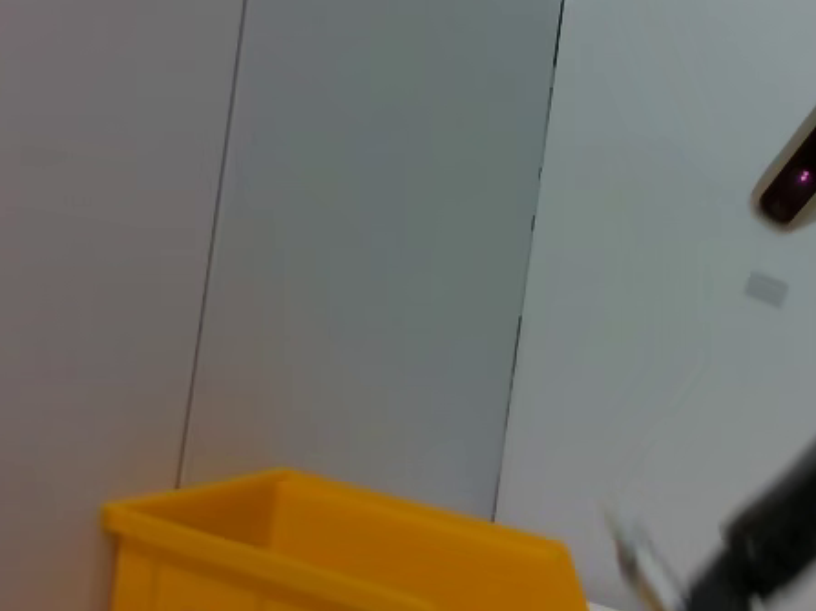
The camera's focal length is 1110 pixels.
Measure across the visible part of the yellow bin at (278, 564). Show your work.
Real span ~ 22.1 cm
Edge pixels: (117, 563), (570, 563)
Apparent span = 570 - 117 = 453 px
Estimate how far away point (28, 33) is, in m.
0.46
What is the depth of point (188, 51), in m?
0.55
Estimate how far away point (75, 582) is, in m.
0.52
